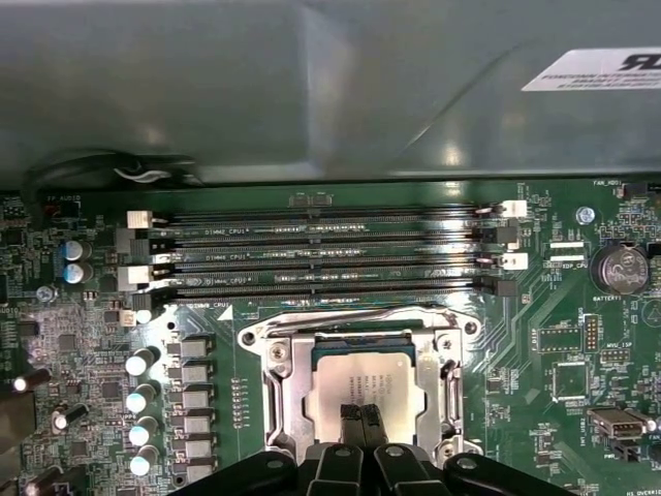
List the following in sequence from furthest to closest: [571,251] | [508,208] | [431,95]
[571,251] → [508,208] → [431,95]

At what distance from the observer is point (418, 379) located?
0.167 meters

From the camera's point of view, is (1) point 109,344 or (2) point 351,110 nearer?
(2) point 351,110

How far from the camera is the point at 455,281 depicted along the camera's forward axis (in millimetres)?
172

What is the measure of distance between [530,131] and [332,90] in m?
0.058

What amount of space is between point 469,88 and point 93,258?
0.516 feet

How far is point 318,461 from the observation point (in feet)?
0.347

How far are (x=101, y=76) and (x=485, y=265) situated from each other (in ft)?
0.483

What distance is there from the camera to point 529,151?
0.129 m

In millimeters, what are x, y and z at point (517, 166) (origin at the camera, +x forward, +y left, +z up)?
(159, -74, 34)

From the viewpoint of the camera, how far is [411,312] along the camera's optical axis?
172 mm

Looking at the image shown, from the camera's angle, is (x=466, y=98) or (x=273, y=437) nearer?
(x=466, y=98)

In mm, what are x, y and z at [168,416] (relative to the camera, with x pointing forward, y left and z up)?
(171, 67, -69)

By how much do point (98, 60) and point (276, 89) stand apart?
1.17 inches

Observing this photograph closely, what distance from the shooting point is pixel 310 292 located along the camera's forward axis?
0.170 m

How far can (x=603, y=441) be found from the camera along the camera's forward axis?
18.1cm

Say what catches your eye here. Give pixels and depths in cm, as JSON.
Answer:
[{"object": "green motherboard", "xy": [538, 351], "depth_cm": 17.8}, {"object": "cpu cover", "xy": [302, 355], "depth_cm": 16.5}, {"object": "thin silver lever", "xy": [351, 312], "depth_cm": 17.1}]

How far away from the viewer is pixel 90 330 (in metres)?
0.168
